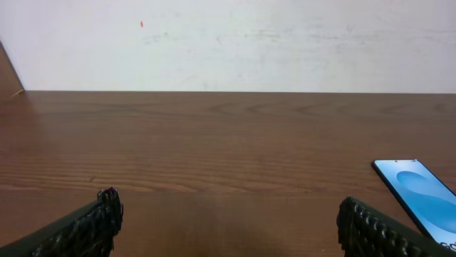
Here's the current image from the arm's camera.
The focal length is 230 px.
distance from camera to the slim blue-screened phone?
298 mm
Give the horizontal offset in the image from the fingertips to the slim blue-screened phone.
right 257 mm
